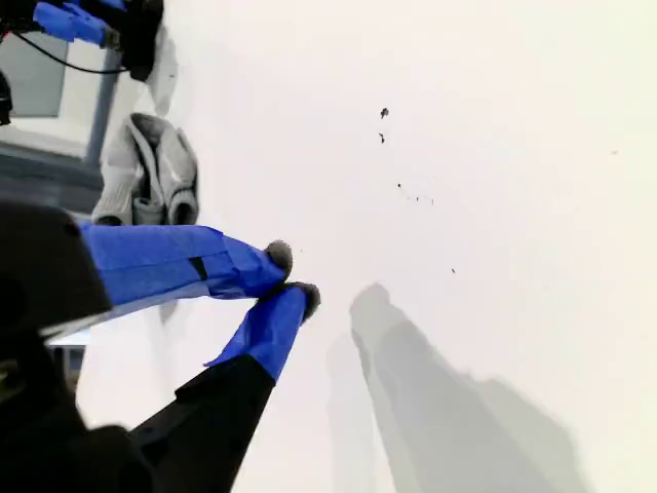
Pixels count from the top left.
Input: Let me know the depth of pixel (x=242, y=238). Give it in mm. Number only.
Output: 250
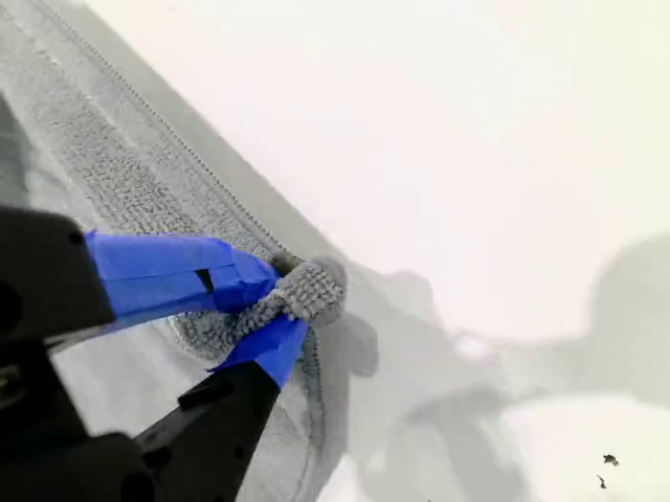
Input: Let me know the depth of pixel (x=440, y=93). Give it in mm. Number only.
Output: 151
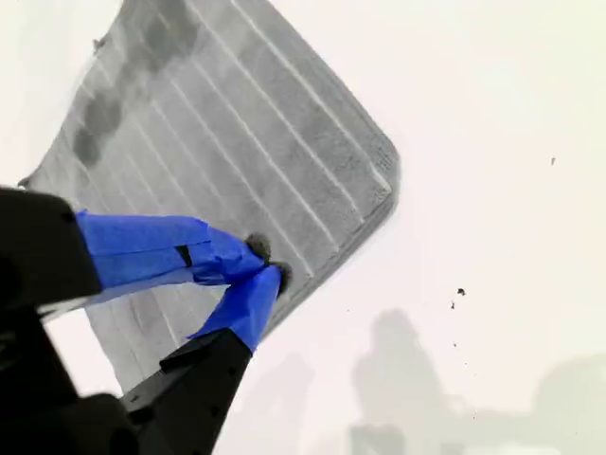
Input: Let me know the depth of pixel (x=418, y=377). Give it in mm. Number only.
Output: 234
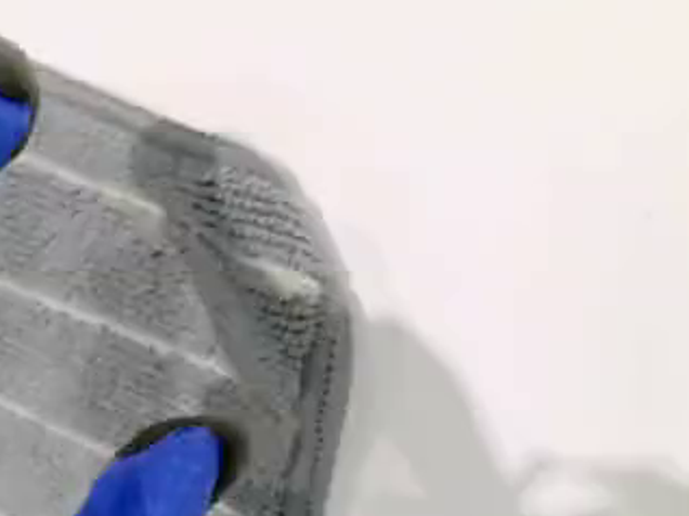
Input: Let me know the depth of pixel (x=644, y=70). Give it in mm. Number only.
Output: 141
